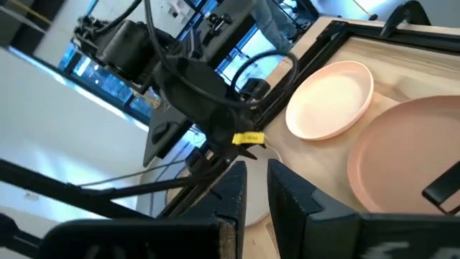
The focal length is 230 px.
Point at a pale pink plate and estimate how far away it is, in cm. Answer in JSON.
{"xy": [329, 101], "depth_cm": 48.0}
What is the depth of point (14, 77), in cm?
267.9
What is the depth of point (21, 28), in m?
2.70
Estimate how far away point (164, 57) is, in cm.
24.4
